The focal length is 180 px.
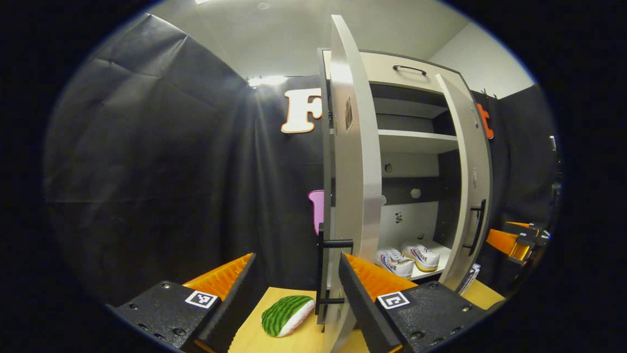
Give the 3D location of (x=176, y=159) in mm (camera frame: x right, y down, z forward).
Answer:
(-398, -60, 398)

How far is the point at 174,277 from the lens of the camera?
11.82 inches

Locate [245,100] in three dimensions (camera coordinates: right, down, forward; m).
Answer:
(-0.346, -0.450, 0.781)

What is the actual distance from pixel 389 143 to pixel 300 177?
1.513 feet

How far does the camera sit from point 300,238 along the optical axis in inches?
31.48

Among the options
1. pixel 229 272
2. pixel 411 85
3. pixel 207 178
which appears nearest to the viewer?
pixel 229 272

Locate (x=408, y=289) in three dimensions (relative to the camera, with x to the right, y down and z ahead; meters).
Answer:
(0.055, 0.071, 0.067)

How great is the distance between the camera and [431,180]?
2.108 feet

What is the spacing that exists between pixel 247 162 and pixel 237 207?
237 millimetres

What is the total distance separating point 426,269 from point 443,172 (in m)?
0.45

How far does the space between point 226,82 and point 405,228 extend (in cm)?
107.0

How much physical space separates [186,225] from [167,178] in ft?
0.55

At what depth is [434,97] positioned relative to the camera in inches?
15.84

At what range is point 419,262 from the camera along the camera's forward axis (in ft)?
1.39

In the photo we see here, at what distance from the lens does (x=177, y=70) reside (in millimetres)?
338

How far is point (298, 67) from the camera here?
0.93 metres

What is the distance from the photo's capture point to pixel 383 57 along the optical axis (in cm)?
38.0

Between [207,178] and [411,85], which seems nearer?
[411,85]

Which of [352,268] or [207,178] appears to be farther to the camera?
[207,178]

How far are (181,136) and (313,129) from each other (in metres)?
0.60

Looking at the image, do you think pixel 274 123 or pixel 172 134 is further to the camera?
pixel 274 123

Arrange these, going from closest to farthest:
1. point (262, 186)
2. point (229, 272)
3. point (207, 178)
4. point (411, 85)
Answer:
point (229, 272) < point (411, 85) < point (207, 178) < point (262, 186)

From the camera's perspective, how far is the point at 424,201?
64.2cm
